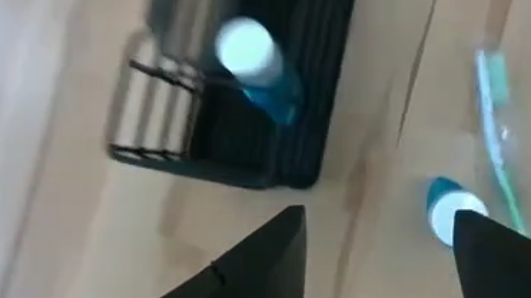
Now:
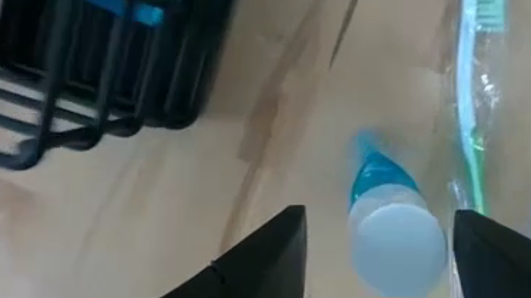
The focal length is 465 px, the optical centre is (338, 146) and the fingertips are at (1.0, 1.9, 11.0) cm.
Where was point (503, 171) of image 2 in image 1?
[530, 192]
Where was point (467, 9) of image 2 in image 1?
[484, 88]
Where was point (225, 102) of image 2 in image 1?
[331, 170]
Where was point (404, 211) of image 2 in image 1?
[456, 198]
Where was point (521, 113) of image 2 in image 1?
out of view
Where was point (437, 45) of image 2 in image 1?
[468, 115]
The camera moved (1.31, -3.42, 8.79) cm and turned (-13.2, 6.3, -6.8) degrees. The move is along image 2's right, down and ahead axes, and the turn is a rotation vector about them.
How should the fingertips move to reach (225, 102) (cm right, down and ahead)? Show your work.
Same point in image 1: (331, 170)
Lens distortion: small
Corrected for the turn = (331, 170) rotated by (13.2, -6.3, 6.8) degrees = (283, 58)
Parallax in x = 283 - 225 = 58 px
Pixels from centre = 283 - 338 = -55 px
Depth = (focal length · move right - pixels from centre · move ahead) / parallax = (465 · 1.31 - (-55) · 8.79) / 58 = (609.15 - (-483.45)) / 58 = 1092.6 / 58 = 18.8 cm
Right of the camera = (x - centre x) · depth / focal length = (225 - 338) · 18.8 / 465 = -4.6 cm
Down from the camera = (y - centre y) · depth / focal length = (102 - 146) · 18.8 / 465 = -1.8 cm
From the fingertips = (right, down, depth) - fingertips = (-4.6, -1.8, 18.8) - (1.0, 1.9, 11.0) = (-5.6, -3.7, 7.8) cm
If I closed now, would that point be between the fingertips? no
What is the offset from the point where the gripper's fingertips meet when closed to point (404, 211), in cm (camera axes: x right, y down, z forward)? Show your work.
Same point in image 1: (456, 198)
Lens distortion: small
Corrected for the turn = (456, 198) rotated by (13.2, -6.3, 6.8) degrees = (402, 101)
Parallax in y = 101 - 211 = -110 px
Pixels from centre = 101 - 146 = -45 px
Depth = (focal length · move down - pixels from centre · move ahead) / parallax = (465 · (-3.42) - (-45) · 8.79) / (-110) = (-1590.3 - (-395.55)) / (-110) = -1194.75 / (-110) = 10.9 cm
Right of the camera = (x - centre x) · depth / focal length = (404 - 338) · 10.9 / 465 = 1.5 cm
Down from the camera = (y - centre y) · depth / focal length = (211 - 146) · 10.9 / 465 = 1.5 cm
From the fingertips = (right, down, depth) - fingertips = (1.5, 1.5, 10.9) - (1.0, 1.9, 11.0) = (0.5, -0.4, -0.1) cm
If I closed now, would that point be between the fingertips? yes
